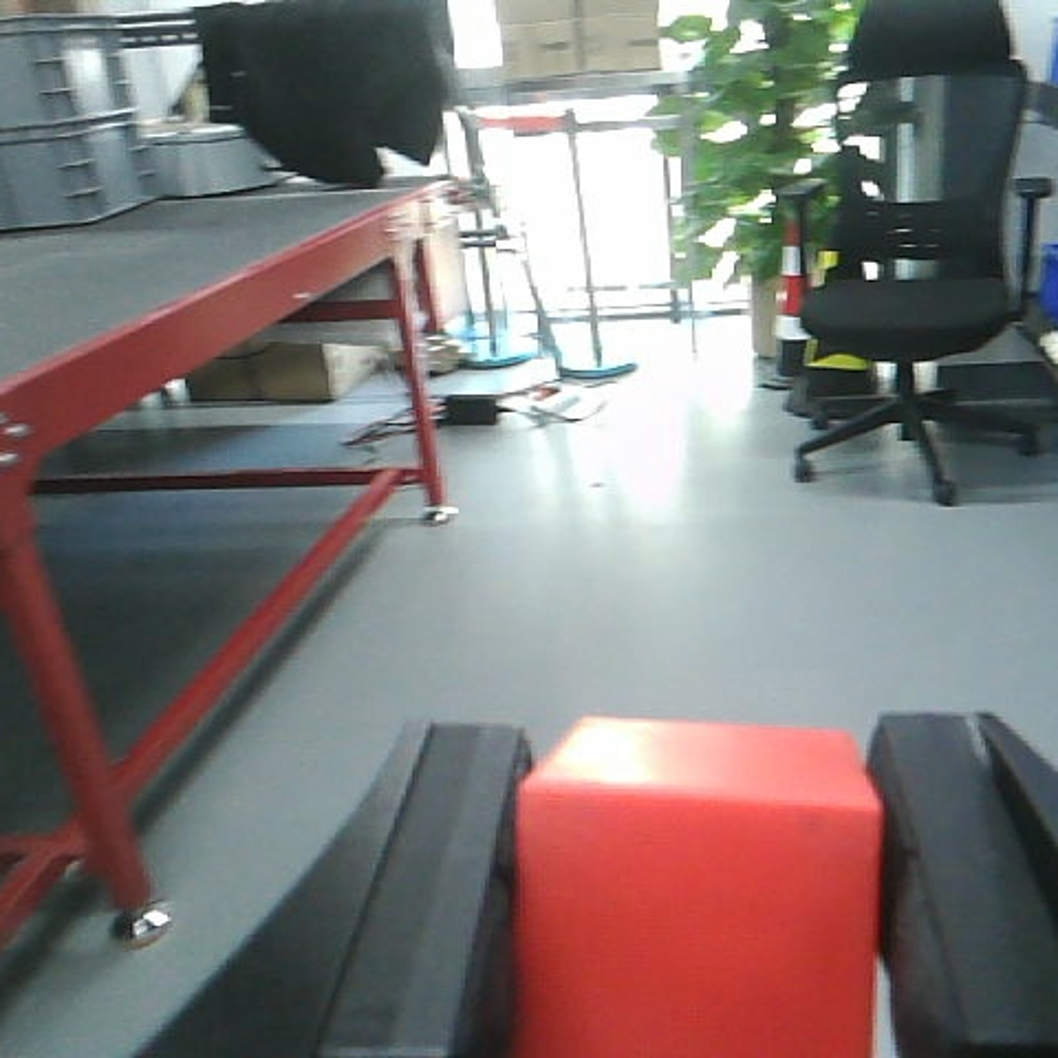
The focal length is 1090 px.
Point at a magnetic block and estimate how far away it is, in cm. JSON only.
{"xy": [699, 858], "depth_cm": 9.2}
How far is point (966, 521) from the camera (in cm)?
250.3
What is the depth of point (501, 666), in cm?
205.5
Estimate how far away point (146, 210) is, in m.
2.56
